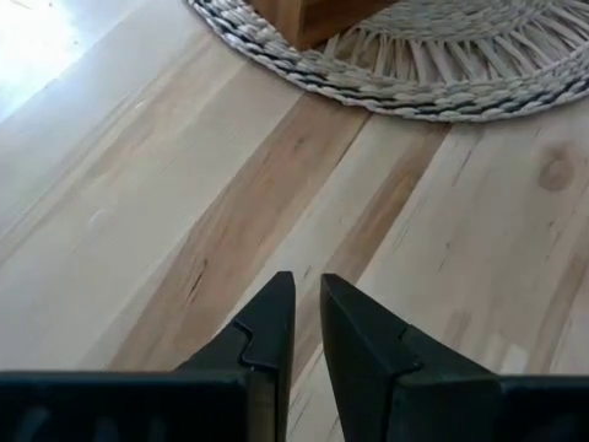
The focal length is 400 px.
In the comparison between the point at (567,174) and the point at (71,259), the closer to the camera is the point at (71,259).
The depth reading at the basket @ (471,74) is 259 mm.
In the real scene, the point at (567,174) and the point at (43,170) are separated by 300 mm, point to point.
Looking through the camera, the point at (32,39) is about 252 mm away.
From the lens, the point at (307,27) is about 250 mm away.
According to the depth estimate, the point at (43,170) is 214 mm from the camera.
